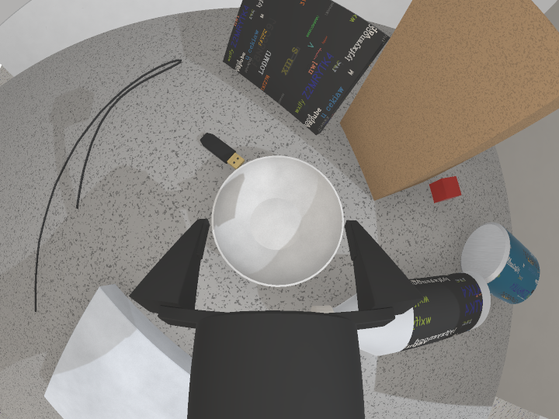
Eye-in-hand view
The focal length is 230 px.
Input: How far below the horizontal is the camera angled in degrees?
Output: 78
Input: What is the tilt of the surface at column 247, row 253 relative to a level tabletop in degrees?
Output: 35
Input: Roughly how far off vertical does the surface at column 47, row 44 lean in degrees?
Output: 0
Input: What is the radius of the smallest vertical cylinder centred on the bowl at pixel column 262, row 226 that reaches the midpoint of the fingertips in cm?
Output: 1.2
